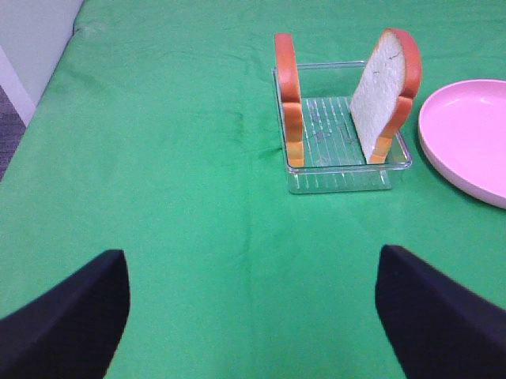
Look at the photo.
To grasp the bread slice seen at [385, 92], the jaws have to slide right.
Ignoring sideways offset, the bread slice seen at [385, 92] is ahead of the fingertips along the tool axis by 326 millimeters.
According to the wrist camera, the bread slice seen at [385, 92] sits relative to the claw's center line at 2 millimeters up.
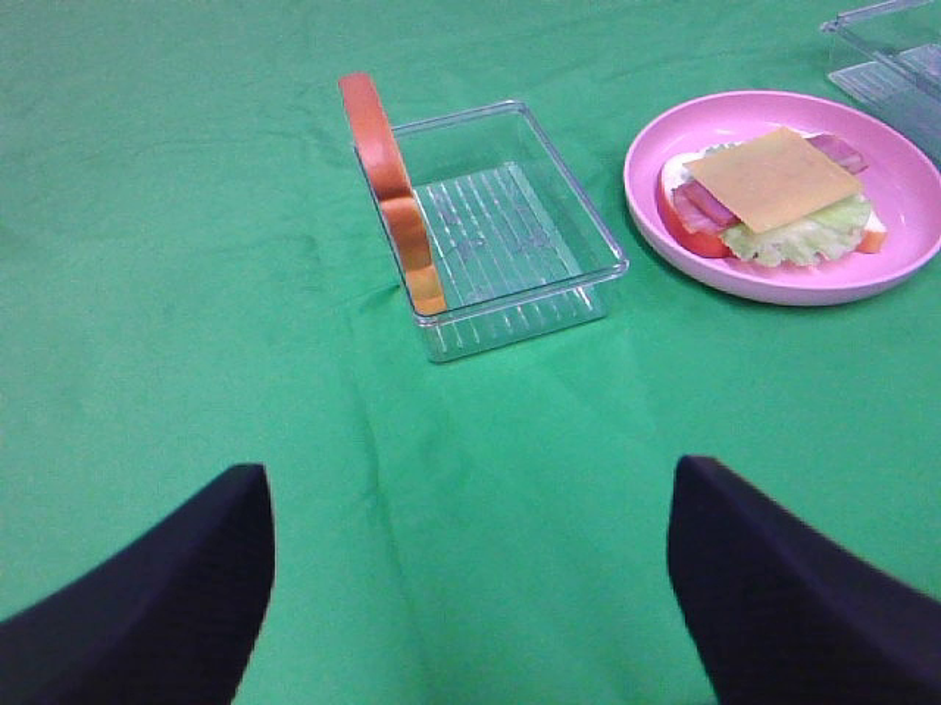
To grasp the cheese seen at [772, 179], the jaws have to slide right.
Ignoring sideways offset, the cheese seen at [772, 179] is ahead of the fingertips along the tool axis by 387 millimeters.
